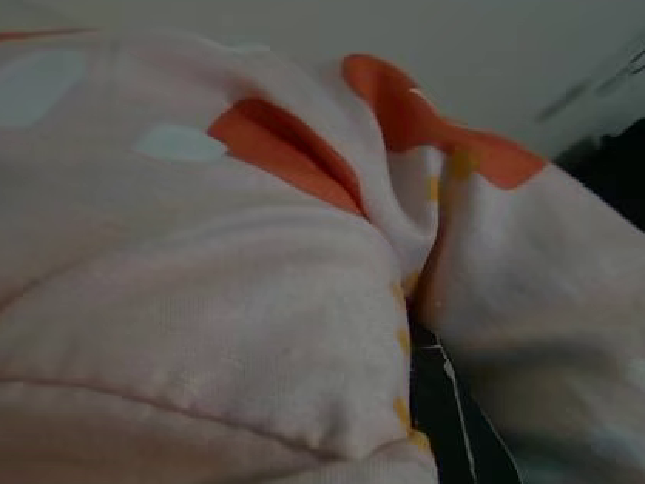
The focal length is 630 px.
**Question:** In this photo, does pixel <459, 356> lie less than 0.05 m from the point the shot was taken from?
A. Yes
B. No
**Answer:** B. No

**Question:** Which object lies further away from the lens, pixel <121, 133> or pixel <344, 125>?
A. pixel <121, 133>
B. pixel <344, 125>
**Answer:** B. pixel <344, 125>

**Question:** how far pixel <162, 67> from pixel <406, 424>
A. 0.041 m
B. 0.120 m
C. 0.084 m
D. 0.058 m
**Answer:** D. 0.058 m

